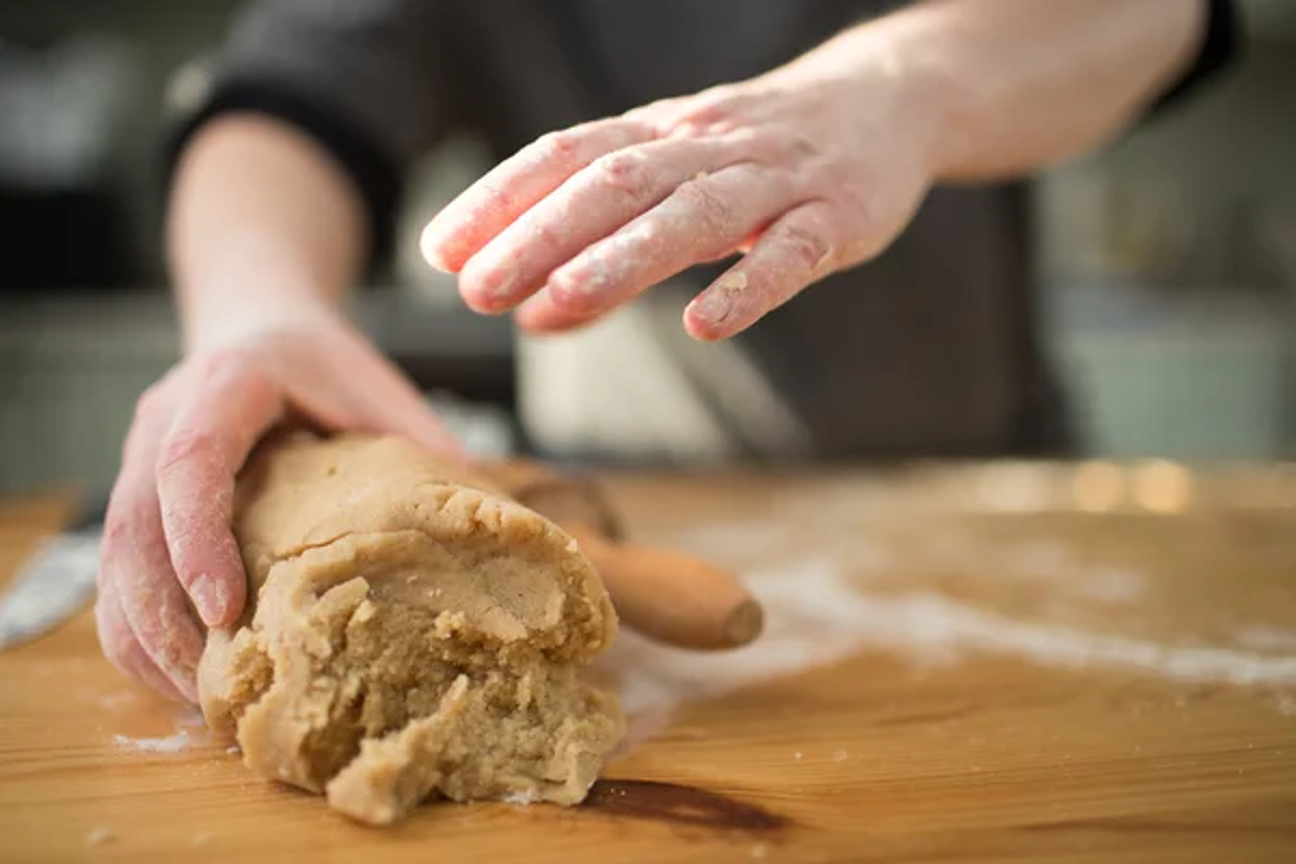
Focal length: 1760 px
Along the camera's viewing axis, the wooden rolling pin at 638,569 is 53.3 cm out.
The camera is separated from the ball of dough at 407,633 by 45.8 cm.
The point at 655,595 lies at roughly 52.5 cm from the camera.
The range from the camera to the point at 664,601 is 52.2 cm.
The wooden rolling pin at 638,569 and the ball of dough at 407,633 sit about 9.7 cm from each other.
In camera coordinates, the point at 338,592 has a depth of 45.2 cm.
